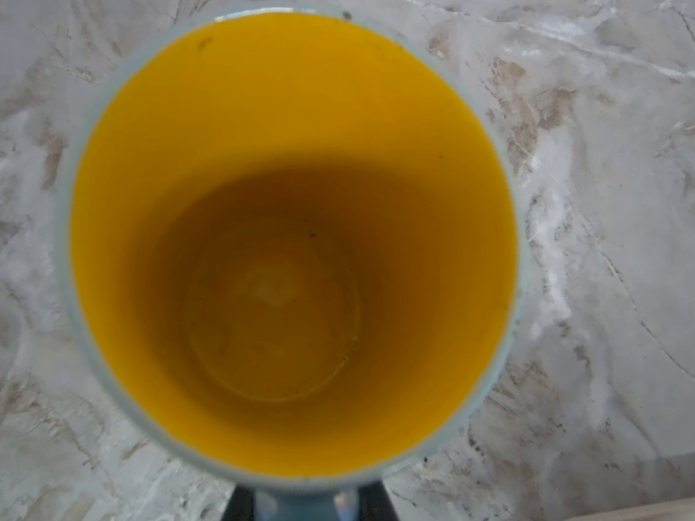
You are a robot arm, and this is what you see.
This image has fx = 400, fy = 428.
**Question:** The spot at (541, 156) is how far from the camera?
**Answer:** The spot at (541, 156) is at a depth of 223mm.

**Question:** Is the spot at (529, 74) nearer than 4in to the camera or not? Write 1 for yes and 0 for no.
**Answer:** 0

